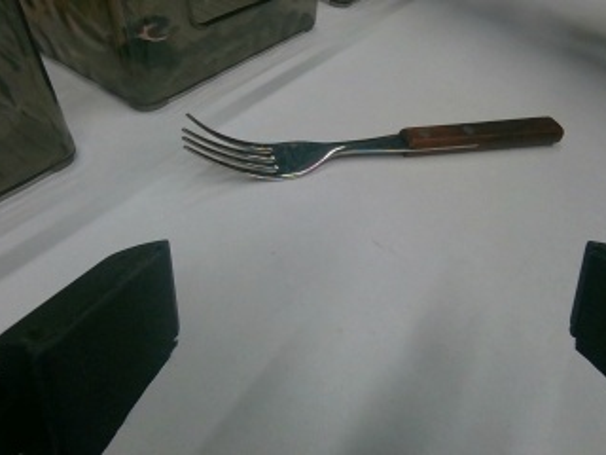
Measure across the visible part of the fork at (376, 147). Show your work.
Actual span ≈ 16.4 cm
Edges: (184, 146), (498, 149)
Span in pixels = √((498 − 184)² + (149 − 146)²) = 314 px
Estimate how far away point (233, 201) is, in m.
0.17
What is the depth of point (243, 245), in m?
0.16
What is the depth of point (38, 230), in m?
0.15
